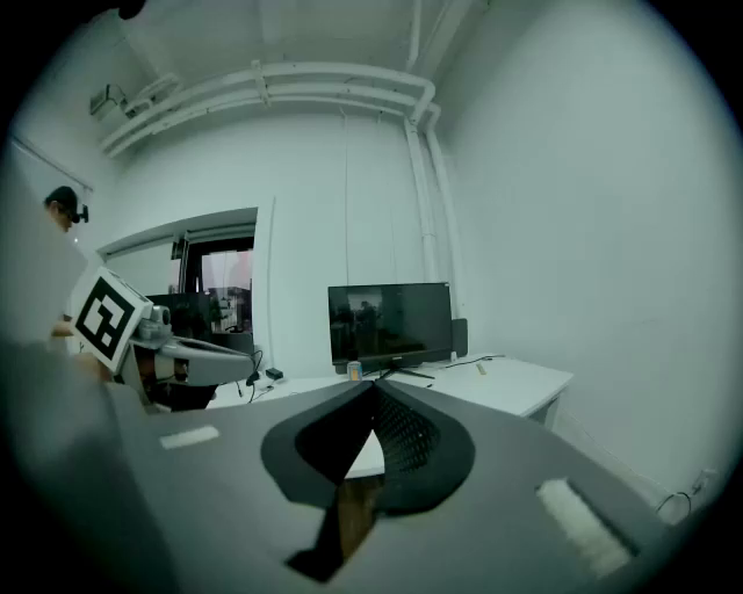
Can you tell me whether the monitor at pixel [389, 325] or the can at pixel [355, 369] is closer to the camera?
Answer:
The can is nearer.
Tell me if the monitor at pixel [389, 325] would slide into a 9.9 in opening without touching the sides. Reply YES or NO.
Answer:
NO
